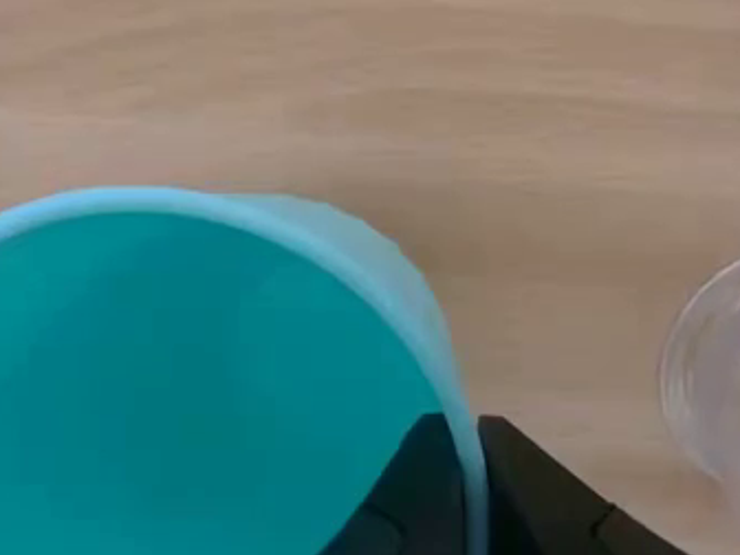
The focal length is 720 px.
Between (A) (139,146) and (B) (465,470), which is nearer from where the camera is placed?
(B) (465,470)

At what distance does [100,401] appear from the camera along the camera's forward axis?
139 mm

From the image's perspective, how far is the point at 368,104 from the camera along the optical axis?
0.185m

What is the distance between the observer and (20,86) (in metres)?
0.192

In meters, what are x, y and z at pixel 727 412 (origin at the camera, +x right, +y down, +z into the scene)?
(0.098, 0.037, 0.189)

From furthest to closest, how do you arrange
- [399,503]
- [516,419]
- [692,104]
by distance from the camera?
[516,419], [692,104], [399,503]

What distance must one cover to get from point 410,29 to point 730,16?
0.077m

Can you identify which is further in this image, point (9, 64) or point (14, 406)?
point (9, 64)

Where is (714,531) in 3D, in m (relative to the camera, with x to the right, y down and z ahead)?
(0.099, 0.073, 0.195)

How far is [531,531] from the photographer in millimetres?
70

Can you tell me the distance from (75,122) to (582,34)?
130mm

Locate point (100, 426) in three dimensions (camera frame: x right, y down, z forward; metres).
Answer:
(-0.051, 0.028, 0.138)

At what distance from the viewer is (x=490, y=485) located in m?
0.084

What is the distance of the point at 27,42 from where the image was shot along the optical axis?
190mm

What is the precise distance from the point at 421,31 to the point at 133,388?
4.26 inches

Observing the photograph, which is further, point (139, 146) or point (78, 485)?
point (139, 146)

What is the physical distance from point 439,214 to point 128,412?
0.296ft

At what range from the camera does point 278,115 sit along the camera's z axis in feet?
0.614

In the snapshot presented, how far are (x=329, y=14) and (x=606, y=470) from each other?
0.465ft

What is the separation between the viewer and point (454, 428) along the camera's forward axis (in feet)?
0.291

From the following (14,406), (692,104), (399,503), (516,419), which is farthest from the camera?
(516,419)

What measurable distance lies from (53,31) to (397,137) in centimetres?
9.0

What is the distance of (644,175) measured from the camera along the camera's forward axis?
0.180 meters
